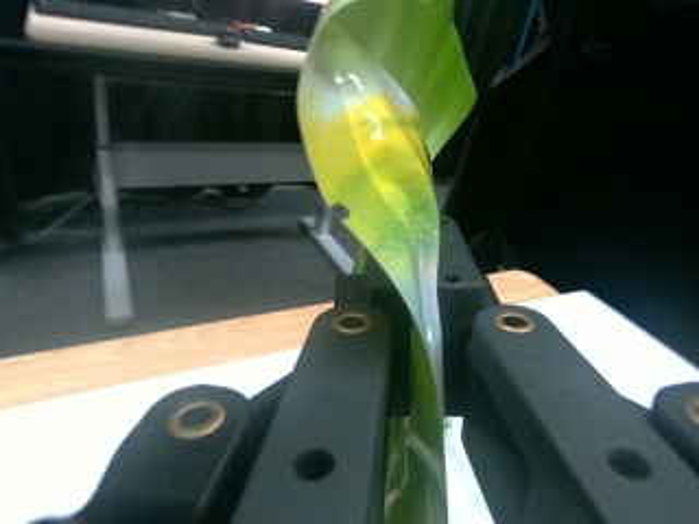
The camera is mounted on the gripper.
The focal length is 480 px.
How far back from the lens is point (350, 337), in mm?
about 75 mm

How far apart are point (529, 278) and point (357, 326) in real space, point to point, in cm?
about 56.4 cm

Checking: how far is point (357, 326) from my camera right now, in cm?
about 8.1 cm

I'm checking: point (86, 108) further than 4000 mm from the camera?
no

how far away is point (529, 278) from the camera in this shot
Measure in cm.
about 59.6 cm

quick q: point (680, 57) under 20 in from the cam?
no

